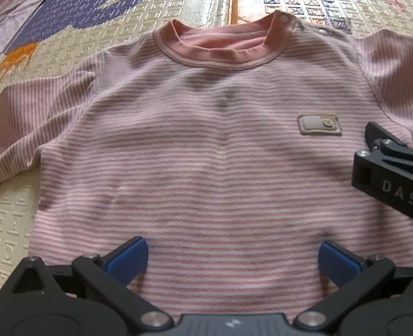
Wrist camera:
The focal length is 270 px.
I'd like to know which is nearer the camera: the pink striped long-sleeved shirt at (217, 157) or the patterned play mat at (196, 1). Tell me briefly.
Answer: The pink striped long-sleeved shirt is nearer the lens.
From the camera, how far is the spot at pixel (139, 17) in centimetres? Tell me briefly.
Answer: Close to 29.2 cm.
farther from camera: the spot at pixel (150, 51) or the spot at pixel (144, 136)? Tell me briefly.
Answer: The spot at pixel (150, 51) is further.
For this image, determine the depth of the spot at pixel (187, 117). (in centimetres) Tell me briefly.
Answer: 19.6 cm from the camera.
